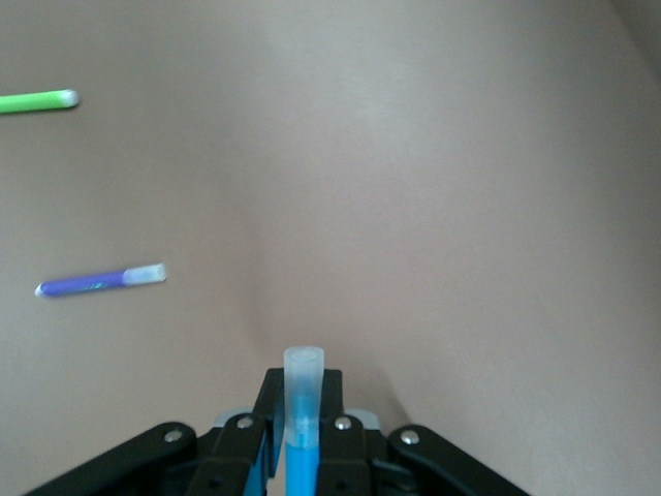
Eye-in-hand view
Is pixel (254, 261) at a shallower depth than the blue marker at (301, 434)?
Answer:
nope
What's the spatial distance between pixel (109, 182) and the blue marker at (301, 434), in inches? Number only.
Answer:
13.6
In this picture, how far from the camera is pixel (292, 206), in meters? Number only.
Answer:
0.360
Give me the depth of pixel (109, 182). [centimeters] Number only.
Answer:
38.8
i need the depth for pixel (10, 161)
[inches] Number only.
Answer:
16.0
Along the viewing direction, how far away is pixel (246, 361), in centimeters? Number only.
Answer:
36.3
